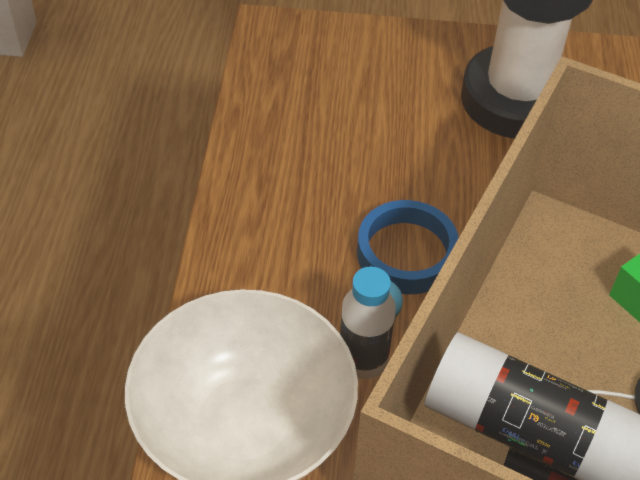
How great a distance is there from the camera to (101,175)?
1.98 metres

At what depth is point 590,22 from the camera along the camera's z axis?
2289 mm

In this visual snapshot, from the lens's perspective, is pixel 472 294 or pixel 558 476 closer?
pixel 558 476

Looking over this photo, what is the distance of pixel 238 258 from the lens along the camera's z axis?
3.191 feet

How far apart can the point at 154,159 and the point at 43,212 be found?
0.777 ft

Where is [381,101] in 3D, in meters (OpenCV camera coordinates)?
(0.066, -0.149, 1.108)

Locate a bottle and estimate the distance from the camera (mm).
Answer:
[368,321], 829 mm

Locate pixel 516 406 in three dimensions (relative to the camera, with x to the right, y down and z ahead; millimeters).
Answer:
(136, 115, 713)

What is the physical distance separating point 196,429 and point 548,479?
287 mm

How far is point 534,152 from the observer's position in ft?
3.04

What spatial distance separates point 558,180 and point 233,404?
387 millimetres

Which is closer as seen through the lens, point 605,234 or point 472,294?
point 472,294

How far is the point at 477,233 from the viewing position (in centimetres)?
79.5

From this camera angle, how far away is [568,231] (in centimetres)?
99.9

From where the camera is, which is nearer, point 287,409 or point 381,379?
point 381,379

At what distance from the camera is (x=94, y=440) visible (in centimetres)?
163.1

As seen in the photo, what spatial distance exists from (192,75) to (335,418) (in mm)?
1433

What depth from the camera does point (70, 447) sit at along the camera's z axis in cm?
162.3
